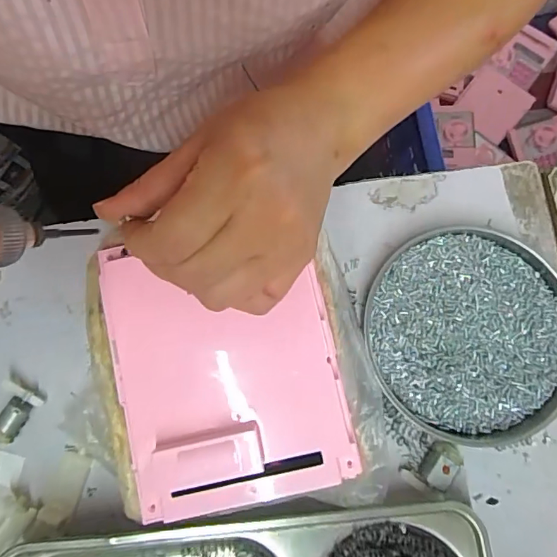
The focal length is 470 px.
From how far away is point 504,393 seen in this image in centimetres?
32.0

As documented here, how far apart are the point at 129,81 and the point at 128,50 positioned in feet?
0.092

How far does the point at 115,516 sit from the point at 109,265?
0.168 metres

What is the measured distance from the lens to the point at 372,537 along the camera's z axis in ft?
0.965

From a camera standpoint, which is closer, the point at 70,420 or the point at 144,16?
the point at 144,16

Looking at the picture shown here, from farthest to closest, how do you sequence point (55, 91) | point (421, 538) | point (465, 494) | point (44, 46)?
point (465, 494)
point (421, 538)
point (55, 91)
point (44, 46)

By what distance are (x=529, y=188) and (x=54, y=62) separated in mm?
324

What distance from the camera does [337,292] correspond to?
0.306 metres

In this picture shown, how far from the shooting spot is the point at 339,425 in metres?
0.275

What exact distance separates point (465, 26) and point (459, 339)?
0.196 m

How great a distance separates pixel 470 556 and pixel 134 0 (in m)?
0.354

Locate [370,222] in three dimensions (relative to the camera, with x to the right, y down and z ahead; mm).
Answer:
(66, -41, 345)

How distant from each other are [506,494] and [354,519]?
0.109 metres

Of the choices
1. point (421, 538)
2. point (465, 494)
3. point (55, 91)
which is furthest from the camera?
point (465, 494)

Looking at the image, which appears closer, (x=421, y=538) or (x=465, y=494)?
(x=421, y=538)

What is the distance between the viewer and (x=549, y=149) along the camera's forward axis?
1.015 meters

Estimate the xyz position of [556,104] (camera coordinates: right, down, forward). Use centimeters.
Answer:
(60.0, -37.9, 102.8)

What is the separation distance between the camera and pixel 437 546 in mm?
294

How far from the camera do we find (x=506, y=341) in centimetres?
32.8

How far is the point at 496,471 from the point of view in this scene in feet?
1.079

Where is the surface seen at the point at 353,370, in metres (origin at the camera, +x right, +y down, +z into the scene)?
(0.045, 0.056, 0.298)

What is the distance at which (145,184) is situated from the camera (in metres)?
0.221

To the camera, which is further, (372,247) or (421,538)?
(372,247)
